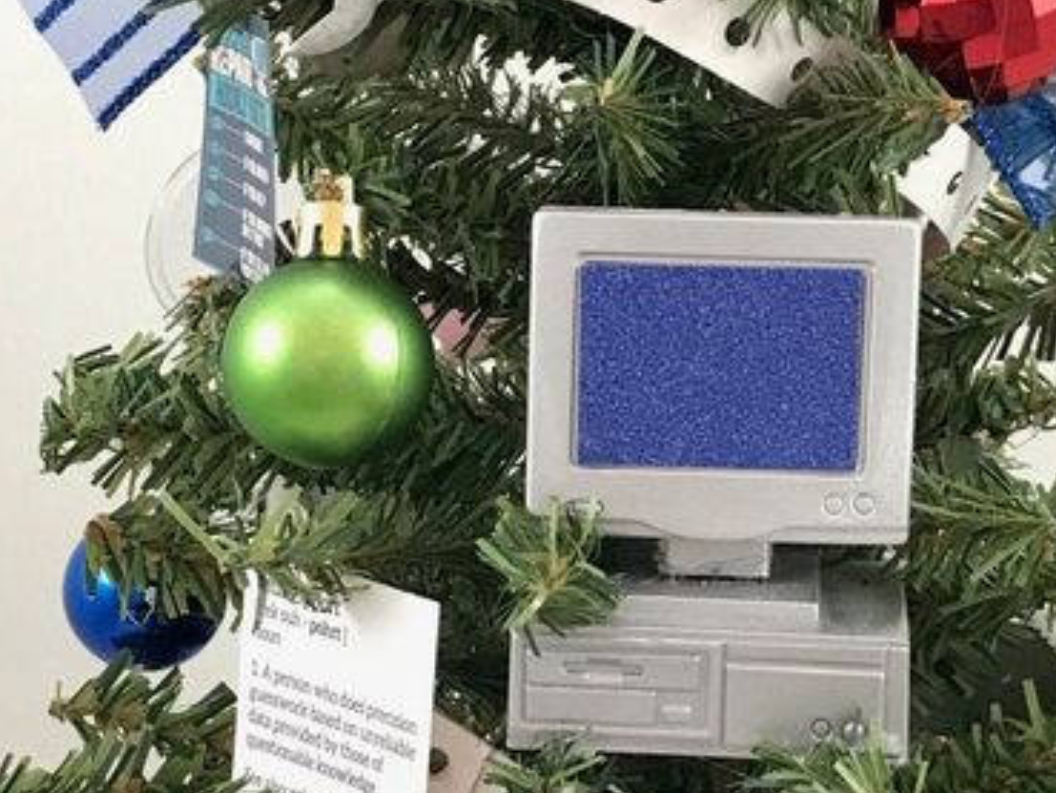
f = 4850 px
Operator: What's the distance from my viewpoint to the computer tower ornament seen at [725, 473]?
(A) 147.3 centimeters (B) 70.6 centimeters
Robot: B
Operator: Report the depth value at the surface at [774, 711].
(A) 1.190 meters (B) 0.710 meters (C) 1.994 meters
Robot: B
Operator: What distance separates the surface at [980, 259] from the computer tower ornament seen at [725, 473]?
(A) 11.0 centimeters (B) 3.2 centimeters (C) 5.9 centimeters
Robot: C
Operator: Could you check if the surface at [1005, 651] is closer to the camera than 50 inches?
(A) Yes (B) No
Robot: A
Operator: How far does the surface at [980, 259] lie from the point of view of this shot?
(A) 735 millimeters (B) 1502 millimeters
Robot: A
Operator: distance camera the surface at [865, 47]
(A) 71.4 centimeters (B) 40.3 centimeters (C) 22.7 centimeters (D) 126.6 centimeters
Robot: A
